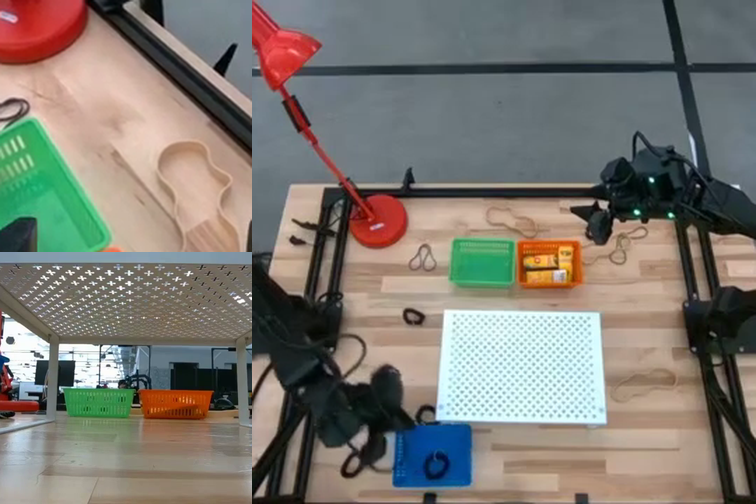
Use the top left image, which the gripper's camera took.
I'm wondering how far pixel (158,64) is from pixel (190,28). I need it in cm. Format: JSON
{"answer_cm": 145}
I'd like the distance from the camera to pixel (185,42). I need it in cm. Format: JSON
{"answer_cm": 189}
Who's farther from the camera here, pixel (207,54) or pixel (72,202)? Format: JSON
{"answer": "pixel (207,54)"}
